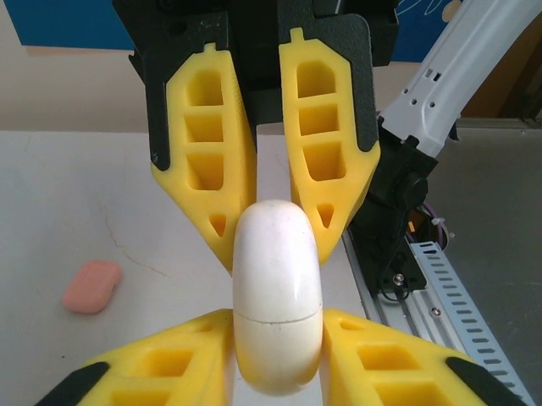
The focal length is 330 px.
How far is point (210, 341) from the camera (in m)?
0.071
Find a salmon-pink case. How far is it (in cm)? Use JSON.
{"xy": [91, 286], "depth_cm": 34.3}
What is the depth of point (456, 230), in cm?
47.6
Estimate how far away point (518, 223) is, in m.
0.495
